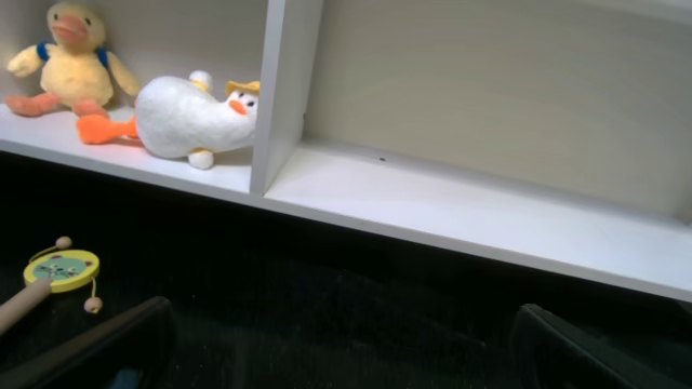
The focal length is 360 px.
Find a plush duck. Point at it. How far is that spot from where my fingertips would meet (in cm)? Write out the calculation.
Where the fingertips would meet: at (345, 306), depth ~ 9.9 cm
Plush duck: at (190, 125), depth ~ 32.0 cm
Forward = object depth - fingertip depth = 32.0 - 9.9 = 22.1 cm
Right of the fingertips ~ -13.9 cm
Down from the fingertips ~ -9.6 cm
Distance = sqrt(forward**2 + right**2 + down**2) = sqrt(22.1**2 + (-13.9)**2 + (-9.6)**2) = 27.8 cm
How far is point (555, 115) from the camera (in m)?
0.441
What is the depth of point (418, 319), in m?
0.334
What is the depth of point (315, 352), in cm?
28.0
